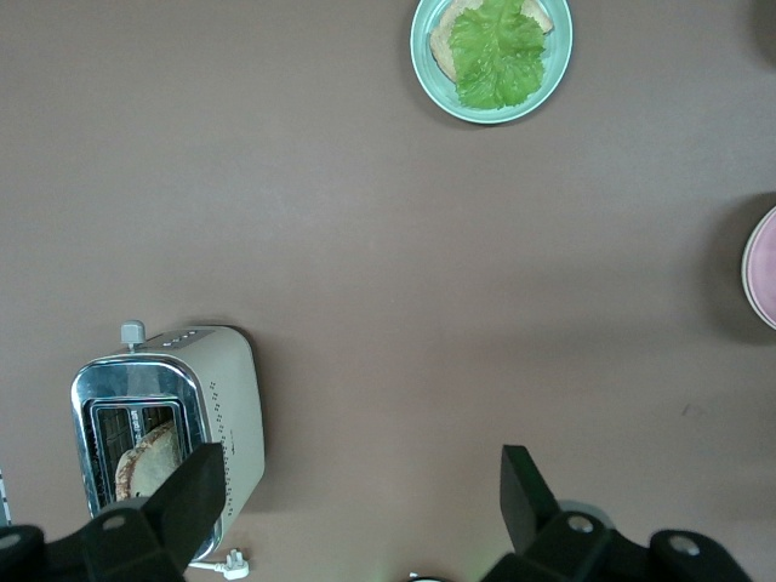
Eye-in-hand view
Fingertips to the toaster located at (x=187, y=378), what's the distance (cm)? -> 40.5 cm.
